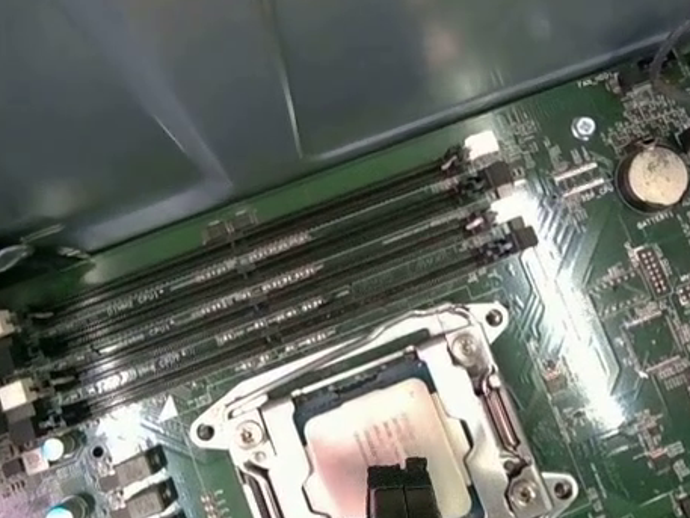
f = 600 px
Prompt: How far into the scene is the cpu cover at (489, 400), counting from the camera?
[A] 8.9 cm
[B] 4.4 cm
[C] 2.2 cm
[D] 17.8 cm
Response: D

Prompt: Quick one: depth of the green board at (671, 325)?
[A] 18.7 cm
[B] 38.0 cm
[C] 9.2 cm
Response: A

Prompt: i need the depth for the point at (355, 367)
[A] 17.9 cm
[B] 5.9 cm
[C] 31.3 cm
[D] 10.2 cm
Response: A

Prompt: Give me the depth of the point at (272, 209).
[A] 8.6 cm
[B] 18.8 cm
[C] 41.1 cm
[D] 3.9 cm
Response: B

Prompt: If you stretched a string from the point at (536, 156) straight to the green board at (671, 325), how long would it be?
[A] 3.2 cm
[B] 6.9 cm
[C] 1.5 cm
Response: B

Prompt: The point at (536, 156) — depth?
[A] 12.8 cm
[B] 19.3 cm
Response: B

